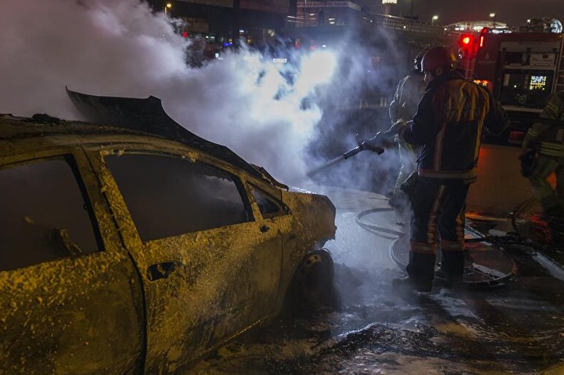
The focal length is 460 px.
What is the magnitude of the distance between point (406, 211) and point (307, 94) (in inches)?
355

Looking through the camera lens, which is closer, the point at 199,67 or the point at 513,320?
the point at 513,320

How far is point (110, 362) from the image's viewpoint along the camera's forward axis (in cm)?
205

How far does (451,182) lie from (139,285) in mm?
2869

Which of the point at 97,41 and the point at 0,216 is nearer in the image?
the point at 0,216

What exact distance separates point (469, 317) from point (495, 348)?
0.47 meters

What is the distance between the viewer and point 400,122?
6121 mm

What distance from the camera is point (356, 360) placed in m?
3.15

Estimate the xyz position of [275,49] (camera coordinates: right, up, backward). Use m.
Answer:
(-0.32, 7.10, -23.62)

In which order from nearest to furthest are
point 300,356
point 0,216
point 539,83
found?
point 0,216
point 300,356
point 539,83

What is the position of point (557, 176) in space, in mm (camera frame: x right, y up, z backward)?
(3791, 145, -6254)

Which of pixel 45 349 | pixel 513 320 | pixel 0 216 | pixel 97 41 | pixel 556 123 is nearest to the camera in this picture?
pixel 45 349

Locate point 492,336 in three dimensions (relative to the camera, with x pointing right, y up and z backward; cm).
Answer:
(164, -116, -353)

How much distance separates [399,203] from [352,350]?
344cm

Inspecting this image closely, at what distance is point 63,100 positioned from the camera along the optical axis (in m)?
4.66

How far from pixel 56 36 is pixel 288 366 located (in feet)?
14.7

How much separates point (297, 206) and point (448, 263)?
1782 millimetres

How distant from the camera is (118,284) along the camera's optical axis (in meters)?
2.06

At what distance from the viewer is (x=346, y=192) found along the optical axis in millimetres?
7787

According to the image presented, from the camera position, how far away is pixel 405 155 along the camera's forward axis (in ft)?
20.7

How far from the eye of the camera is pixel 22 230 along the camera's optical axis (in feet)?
7.39

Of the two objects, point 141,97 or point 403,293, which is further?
point 141,97

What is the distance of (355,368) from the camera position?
305 centimetres
